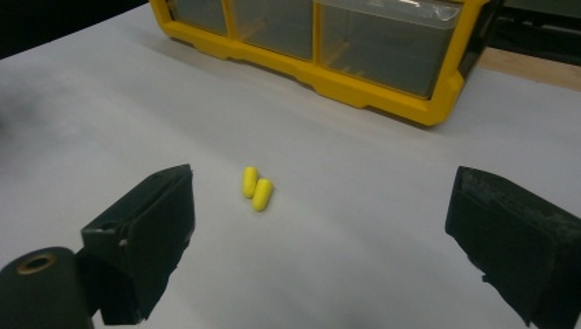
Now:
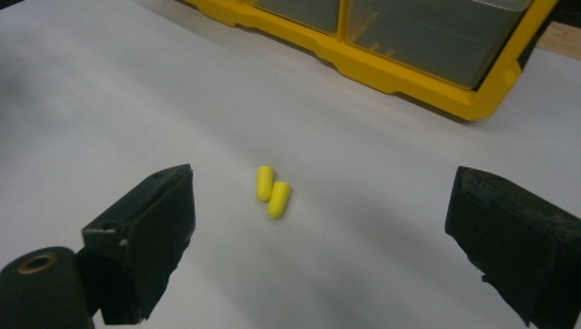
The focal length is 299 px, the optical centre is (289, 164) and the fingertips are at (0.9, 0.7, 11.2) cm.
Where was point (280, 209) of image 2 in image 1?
[263, 203]
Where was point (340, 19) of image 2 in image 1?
[314, 47]
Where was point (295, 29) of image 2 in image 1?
[277, 58]
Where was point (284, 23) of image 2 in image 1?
[268, 54]
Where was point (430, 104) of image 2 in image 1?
[396, 114]
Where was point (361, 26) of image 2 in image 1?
[334, 54]
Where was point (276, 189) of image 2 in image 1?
[259, 186]
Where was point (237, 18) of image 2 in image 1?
[229, 52]
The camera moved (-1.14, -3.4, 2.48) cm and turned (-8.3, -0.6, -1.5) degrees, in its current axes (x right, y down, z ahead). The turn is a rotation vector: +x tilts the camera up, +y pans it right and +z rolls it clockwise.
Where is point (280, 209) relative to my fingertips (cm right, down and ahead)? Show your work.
In image 1: (263, 203)
Lens distortion: small
Without the rotation = (263, 203) rotated by (8.3, 0.6, 1.5) degrees = (266, 159)
Disparity in y = 159 − 209 = -50 px
Pixels from centre = 159 − 164 = -5 px
Depth = (focal length × move down − pixels from centre × move ahead) / disparity = (299 × (-3.4) − (-5) × 2.48) / (-50) = (-1016.6 − (-12.4)) / (-50) = -1004.2 / (-50) = 20.1 cm
Right of the camera = (x − centre x) × depth / focal length = (280 − 289) × 20.1 / 299 = -0.6 cm
Down from the camera = (y − centre y) × depth / focal length = (209 − 164) × 20.1 / 299 = 3.0 cm
From the fingertips = (right, down, depth) − fingertips = (-0.6, 3.0, 20.1) − (0.9, 0.7, 11.2) = (-1.5, 2.3, 8.9) cm
Between the fingers? no
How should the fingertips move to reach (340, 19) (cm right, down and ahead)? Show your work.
In image 1: (314, 47)
Lens distortion: small
Without the rotation = (314, 47) rotated by (8.3, 0.6, 1.5) degrees = (323, -6)
Disparity in y = -6 − 19 = -25 px
Pixels from centre = -6 − 164 = -170 px
Depth = (focal length × move down − pixels from centre × move ahead) / disparity = (299 × (-3.4) − (-170) × 2.48) / (-25) = (-1016.6 − (-421.6)) / (-25) = -595 / (-25) = 23.8 cm
Right of the camera = (x − centre x) × depth / focal length = (340 − 289) × 23.8 / 299 = 4.1 cm
Down from the camera = (y − centre y) × depth / focal length = (19 − 164) × 23.8 / 299 = -11.5 cm
From the fingertips = (right, down, depth) − fingertips = (4.1, -11.5, 23.8) − (0.9, 0.7, 11.2) = (3.2, -12.2, 12.6) cm
Between the fingers? no
